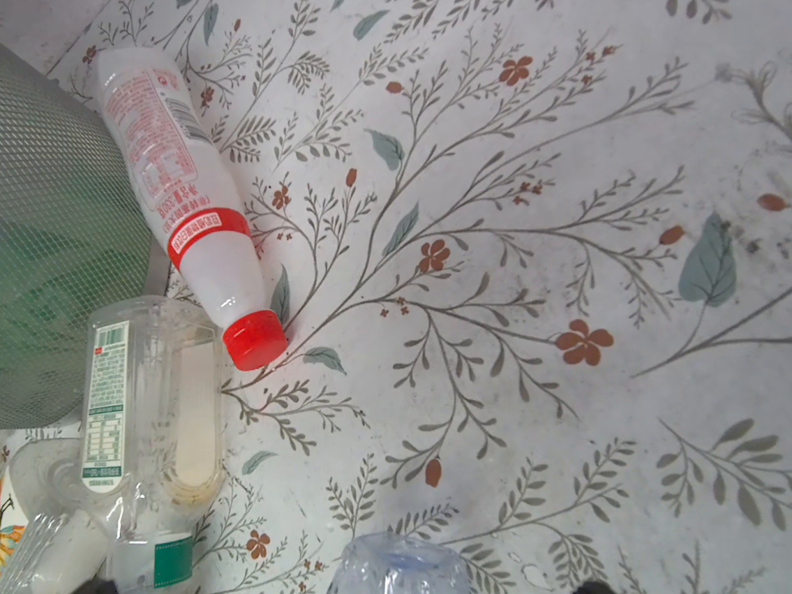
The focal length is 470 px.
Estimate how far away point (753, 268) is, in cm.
16.5
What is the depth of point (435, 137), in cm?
23.6
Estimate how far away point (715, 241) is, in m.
0.172
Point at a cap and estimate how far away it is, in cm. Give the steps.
Pixel: (255, 340)
Opposite edges: (229, 353), (281, 327)
Size in pixels = sqrt((281 - 229)**2 + (353 - 327)**2) = 58 px
True size ~ 2.9 cm
Distance from the camera = focal length * true size / size in pixels = 470 * 2.9 / 58 = 23.5 cm
